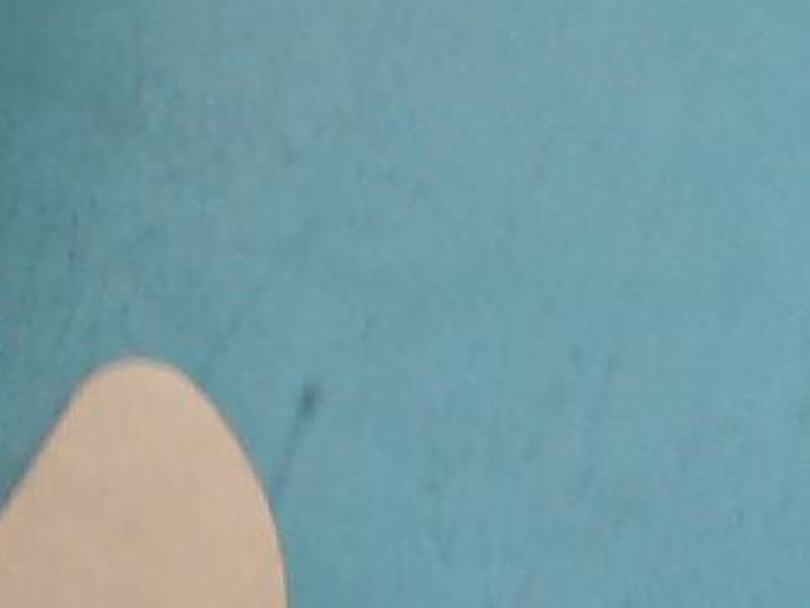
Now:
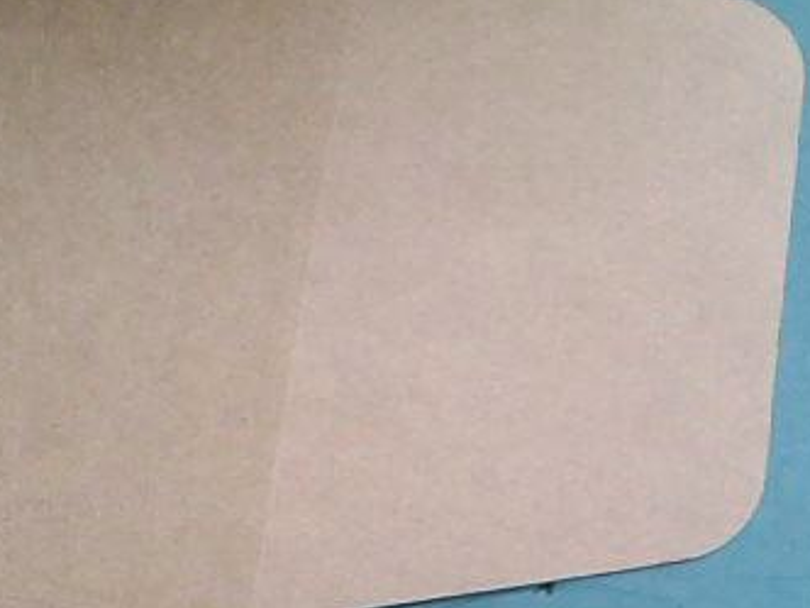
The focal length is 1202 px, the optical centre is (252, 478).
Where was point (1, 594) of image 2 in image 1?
out of view
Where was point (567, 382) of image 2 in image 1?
out of view
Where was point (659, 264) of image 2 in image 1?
out of view
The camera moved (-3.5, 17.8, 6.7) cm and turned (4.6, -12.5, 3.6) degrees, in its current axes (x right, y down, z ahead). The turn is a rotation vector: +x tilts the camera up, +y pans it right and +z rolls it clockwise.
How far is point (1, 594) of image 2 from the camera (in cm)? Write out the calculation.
In image 1: out of view, so can't triangulate
Depth by eye ≈ 25.8 cm
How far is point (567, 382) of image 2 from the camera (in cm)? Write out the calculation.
In image 1: out of view, so can't triangulate
Depth by eye ≈ 25.3 cm
